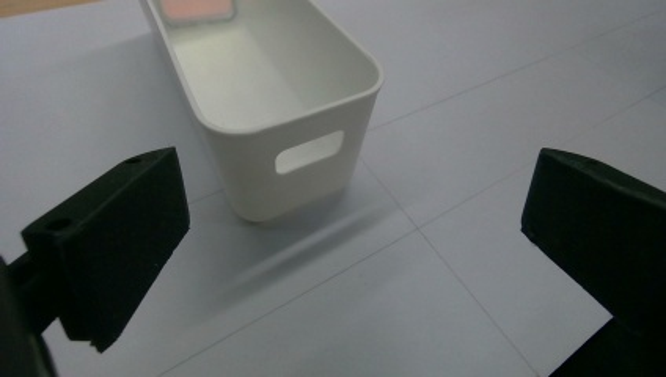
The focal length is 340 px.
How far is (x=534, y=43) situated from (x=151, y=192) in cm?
44.0

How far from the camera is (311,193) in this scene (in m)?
0.226

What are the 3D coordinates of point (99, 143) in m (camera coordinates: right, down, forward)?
(-0.177, -0.034, 0.257)

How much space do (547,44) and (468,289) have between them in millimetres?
324

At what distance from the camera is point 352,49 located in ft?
0.635

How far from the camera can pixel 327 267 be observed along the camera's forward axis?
0.703ft

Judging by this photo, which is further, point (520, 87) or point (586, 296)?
point (520, 87)

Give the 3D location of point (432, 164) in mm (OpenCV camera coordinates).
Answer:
(79, -20, 270)

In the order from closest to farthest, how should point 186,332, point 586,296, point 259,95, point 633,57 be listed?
1. point 186,332
2. point 586,296
3. point 259,95
4. point 633,57

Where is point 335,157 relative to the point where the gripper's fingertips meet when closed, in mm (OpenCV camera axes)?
(-3, -14, 95)

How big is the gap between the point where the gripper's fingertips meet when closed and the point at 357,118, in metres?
0.080

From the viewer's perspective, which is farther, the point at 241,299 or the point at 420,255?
the point at 420,255

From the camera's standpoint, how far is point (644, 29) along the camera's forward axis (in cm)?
42.0

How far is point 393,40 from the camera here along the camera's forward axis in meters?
0.366

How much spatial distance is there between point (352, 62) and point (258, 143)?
0.081 m

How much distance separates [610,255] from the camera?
2.68 inches

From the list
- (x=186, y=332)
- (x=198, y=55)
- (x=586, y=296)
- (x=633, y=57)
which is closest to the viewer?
(x=186, y=332)

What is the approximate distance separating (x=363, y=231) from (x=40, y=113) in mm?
271

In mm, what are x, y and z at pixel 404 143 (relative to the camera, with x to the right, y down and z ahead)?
(58, -37, 280)

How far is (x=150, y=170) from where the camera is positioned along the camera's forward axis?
0.246 ft

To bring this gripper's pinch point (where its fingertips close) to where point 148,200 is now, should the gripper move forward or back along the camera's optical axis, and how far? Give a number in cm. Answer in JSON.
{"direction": "back", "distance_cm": 3.3}

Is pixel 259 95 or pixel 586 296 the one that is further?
pixel 259 95

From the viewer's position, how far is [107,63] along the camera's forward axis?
1.015ft

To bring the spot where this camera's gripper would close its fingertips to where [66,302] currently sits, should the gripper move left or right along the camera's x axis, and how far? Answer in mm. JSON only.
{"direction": "left", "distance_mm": 50}

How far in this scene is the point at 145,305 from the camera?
193 millimetres

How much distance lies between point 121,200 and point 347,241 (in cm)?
17.1

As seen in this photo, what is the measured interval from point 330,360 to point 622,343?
0.174 metres
